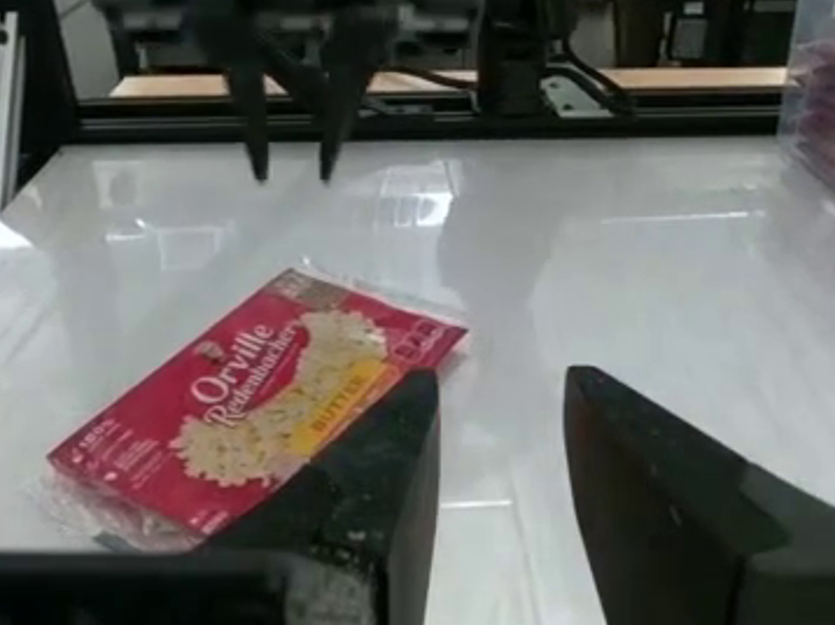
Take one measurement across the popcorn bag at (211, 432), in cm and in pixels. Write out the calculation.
Actual size ≈ 15.8 cm
Edge pixels: (95, 523), (381, 301)
Size in the image = √((381 - 95)² + (523 - 301)²) = 362 px
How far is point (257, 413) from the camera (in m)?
0.306
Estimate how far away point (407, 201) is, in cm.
49.7
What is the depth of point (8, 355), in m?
0.358
